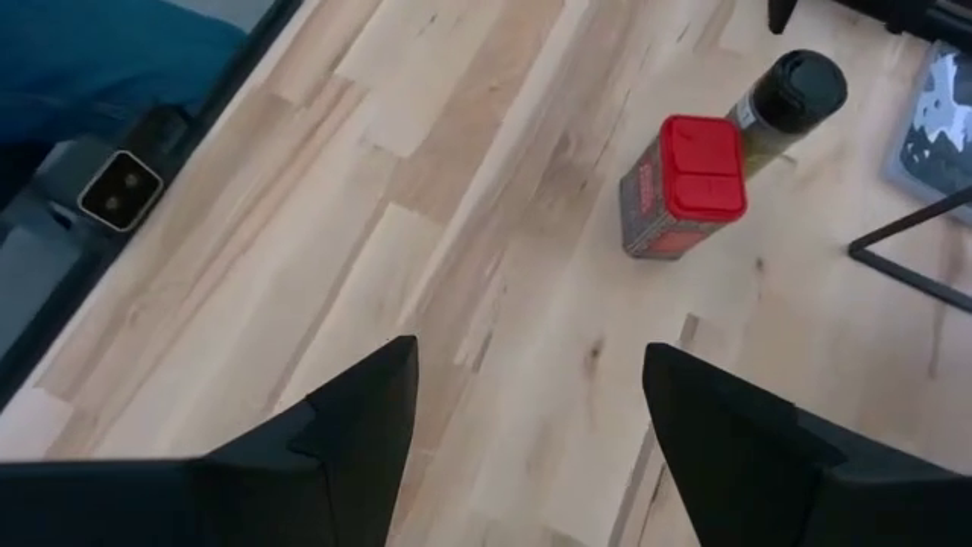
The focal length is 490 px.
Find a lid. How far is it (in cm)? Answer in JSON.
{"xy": [700, 139], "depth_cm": 28.7}
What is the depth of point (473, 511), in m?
0.298
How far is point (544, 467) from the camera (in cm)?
30.8
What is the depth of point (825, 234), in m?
0.370
